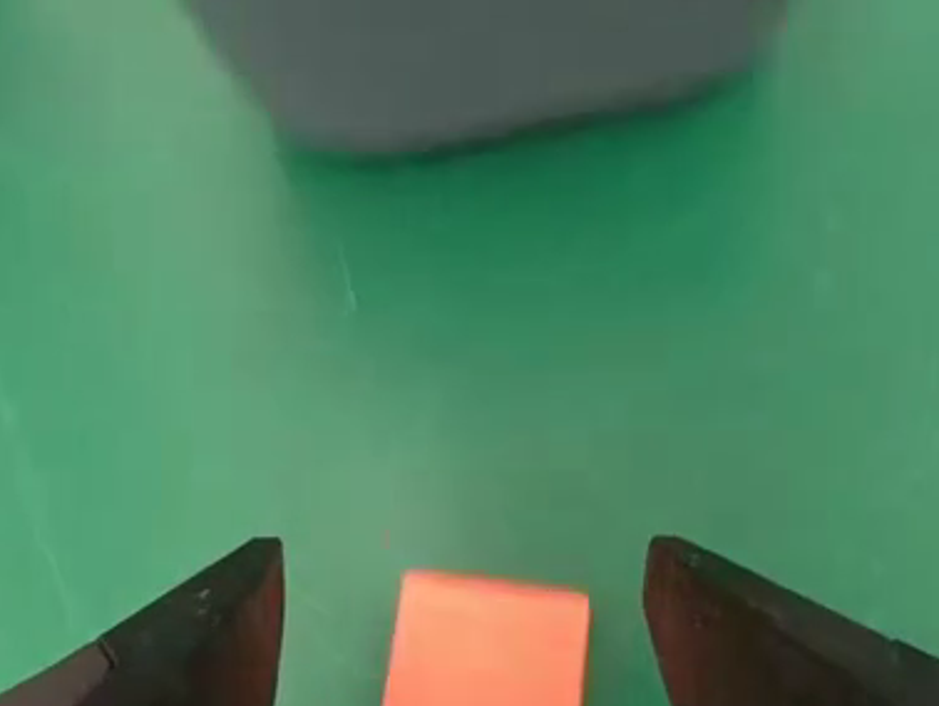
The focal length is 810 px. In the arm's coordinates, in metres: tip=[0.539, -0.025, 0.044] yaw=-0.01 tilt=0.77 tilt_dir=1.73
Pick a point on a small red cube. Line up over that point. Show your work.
Small red cube: pixel (483, 679)
Going straight down, the gripper lands at: (479, 612)
Error right in the image ≈ 0.000 m
Error up in the image ≈ -0.010 m
Image right, in the arm's axes = (cos(yaw), sin(yaw)) = (cos(-0.01), sin(-0.01)) = (1.000, -0.010)
Image up, in the arm's axes = (-sin(yaw), cos(yaw)) = (0.010, 1.000)
Move = error right × image right + error up × image up = 0.000 × (1.000, -0.010) + (-0.010) × (0.010, 1.000) = (0.000, -0.010) m
New position = tip + move = (0.539, -0.025) + (0.000, -0.010) = (0.539, -0.035) m
Length of the move = √(0.000² + (-0.010)²) = 0.010 m
Lined up before the move (within 0.02 m)? 0.010 < 0.02, so yes
